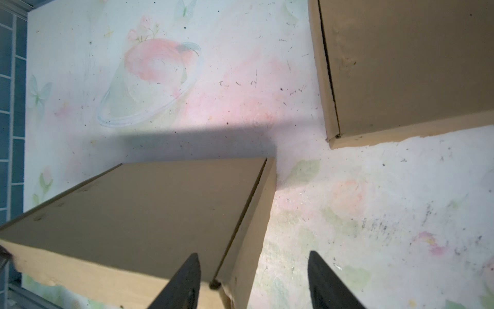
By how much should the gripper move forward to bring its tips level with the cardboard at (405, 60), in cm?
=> 12.2
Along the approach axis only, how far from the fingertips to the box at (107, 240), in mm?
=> 42
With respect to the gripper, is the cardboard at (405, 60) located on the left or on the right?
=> right
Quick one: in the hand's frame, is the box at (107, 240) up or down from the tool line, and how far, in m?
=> 0.033 down
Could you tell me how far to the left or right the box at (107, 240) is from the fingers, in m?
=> 0.120 left
